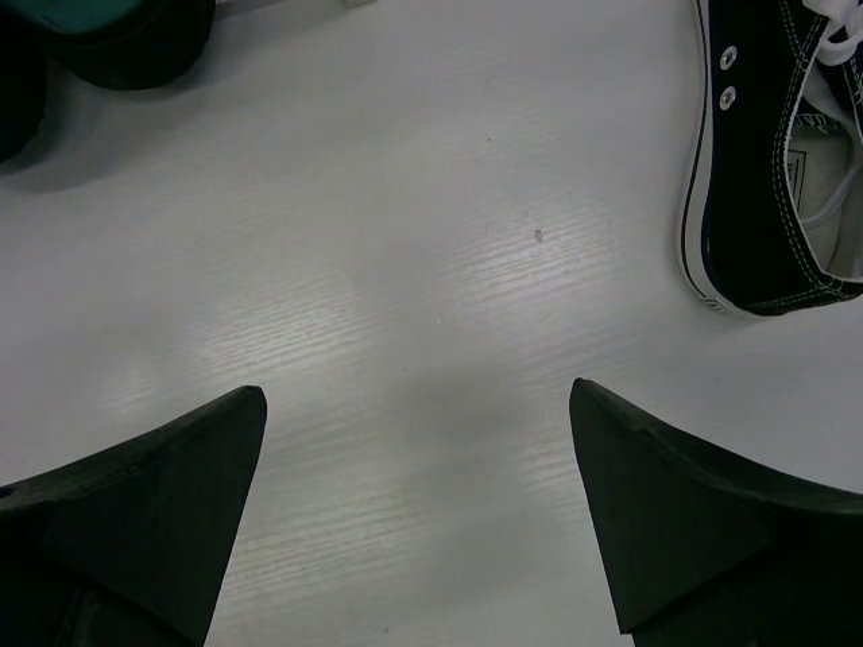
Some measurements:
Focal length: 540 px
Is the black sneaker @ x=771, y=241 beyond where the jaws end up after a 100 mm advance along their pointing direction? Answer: No
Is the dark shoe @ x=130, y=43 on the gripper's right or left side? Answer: Left
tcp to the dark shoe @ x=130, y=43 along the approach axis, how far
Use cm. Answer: 13.7 cm
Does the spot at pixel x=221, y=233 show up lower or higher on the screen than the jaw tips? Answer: Higher
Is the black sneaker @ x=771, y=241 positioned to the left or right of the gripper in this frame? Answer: Right
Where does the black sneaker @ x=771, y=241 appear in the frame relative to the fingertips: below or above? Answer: Above
